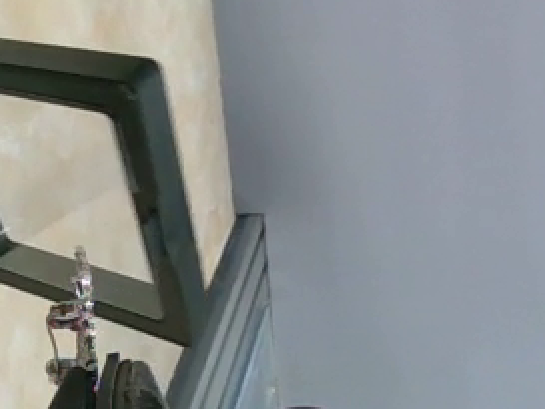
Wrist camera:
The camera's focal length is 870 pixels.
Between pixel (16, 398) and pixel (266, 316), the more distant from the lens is pixel (266, 316).
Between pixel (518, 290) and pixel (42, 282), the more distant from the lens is pixel (518, 290).
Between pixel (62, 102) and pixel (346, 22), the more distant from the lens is pixel (346, 22).
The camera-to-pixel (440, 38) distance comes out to 58 cm.
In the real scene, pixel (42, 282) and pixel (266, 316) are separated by 49 cm, point to point.
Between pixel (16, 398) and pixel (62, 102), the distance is 14 cm.
